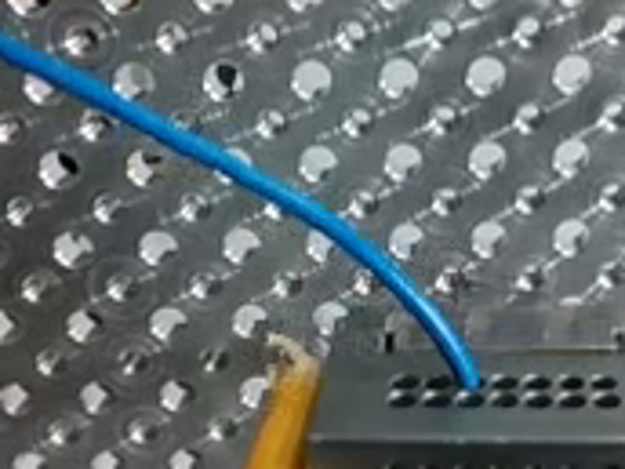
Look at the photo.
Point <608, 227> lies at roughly 25.6 centimeters from the camera.
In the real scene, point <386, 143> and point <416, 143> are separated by 0.7 centimeters, point to point.
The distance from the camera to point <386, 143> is 25.7 centimeters.
